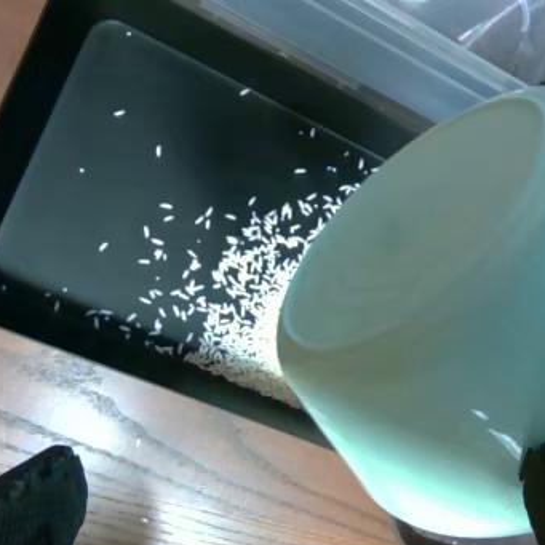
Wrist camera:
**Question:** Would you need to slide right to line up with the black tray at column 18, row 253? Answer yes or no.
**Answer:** no

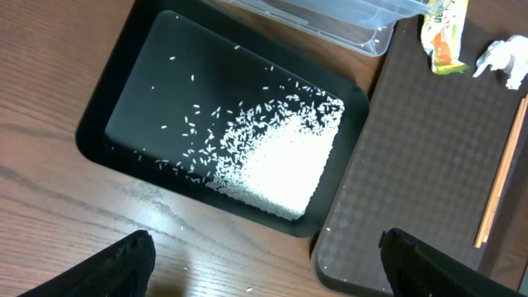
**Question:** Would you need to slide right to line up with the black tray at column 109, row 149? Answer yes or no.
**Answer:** no

